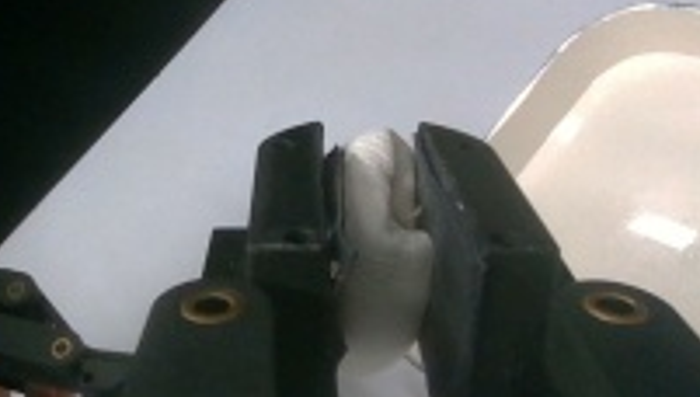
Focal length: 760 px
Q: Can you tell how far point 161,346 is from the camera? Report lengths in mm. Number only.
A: 64
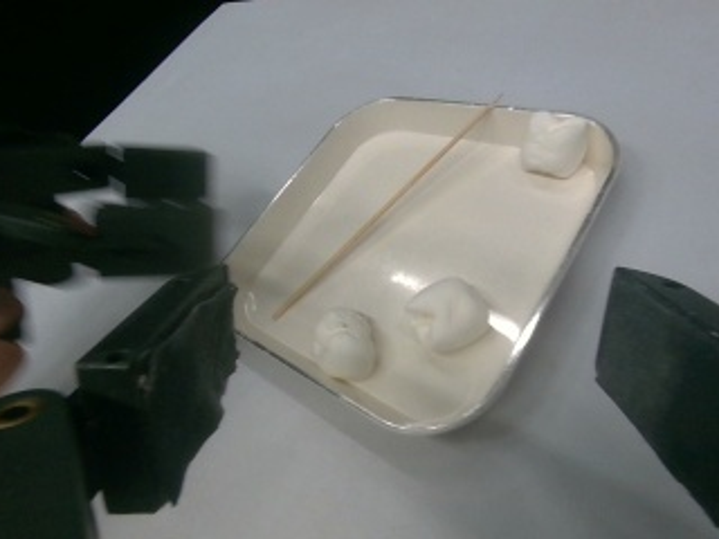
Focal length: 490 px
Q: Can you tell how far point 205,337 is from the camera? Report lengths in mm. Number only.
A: 84
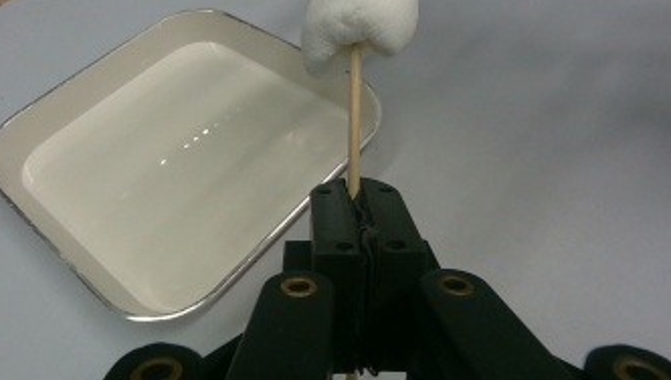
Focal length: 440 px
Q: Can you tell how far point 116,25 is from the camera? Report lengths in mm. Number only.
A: 285
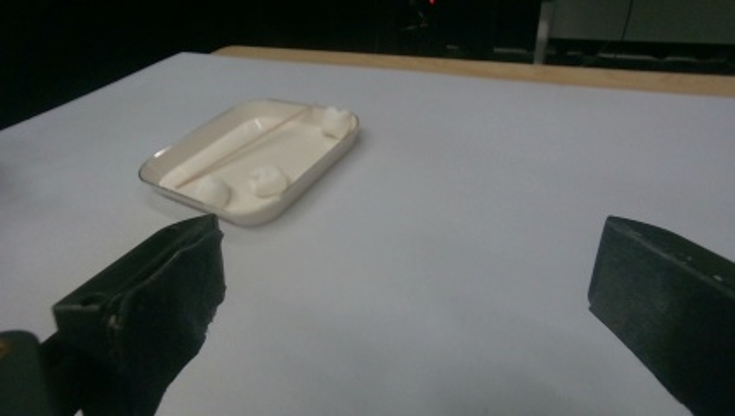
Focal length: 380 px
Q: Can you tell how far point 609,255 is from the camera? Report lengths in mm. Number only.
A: 79
